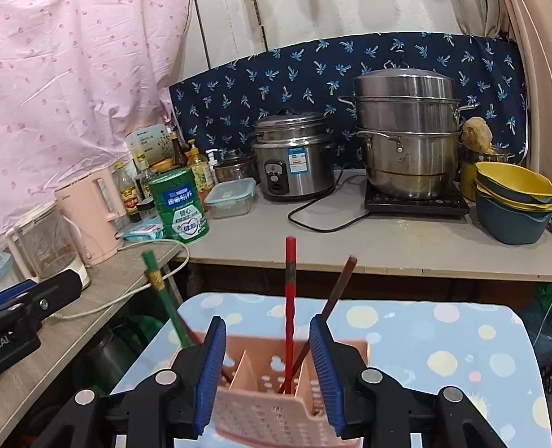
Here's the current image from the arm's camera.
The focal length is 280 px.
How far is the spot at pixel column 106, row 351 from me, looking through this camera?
55.0 centimeters
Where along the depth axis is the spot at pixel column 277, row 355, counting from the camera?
25.8 centimeters
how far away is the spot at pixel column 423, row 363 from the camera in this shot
31.9 centimeters
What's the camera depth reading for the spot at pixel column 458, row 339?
33.8 centimeters
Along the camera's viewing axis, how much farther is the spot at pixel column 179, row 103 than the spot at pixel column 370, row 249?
58.3 centimeters
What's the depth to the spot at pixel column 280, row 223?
74.1 centimeters
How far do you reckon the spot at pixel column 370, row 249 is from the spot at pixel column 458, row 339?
27.0 centimeters
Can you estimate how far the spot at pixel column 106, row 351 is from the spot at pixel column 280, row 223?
57.3 centimeters
